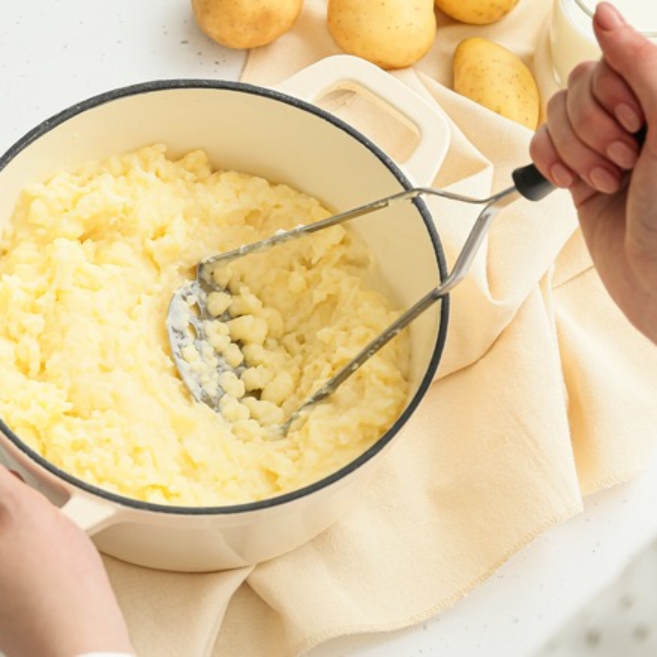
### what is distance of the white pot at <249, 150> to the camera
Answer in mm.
About 875 millimetres.

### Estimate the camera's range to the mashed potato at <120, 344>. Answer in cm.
About 82.0 centimetres.

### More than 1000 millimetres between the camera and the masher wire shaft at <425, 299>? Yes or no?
No.

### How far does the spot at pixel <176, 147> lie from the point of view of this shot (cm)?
About 88.0 centimetres.

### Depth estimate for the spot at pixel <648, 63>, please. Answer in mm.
About 692 millimetres.

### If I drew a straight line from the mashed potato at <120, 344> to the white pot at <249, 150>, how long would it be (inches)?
About 4.9 inches.

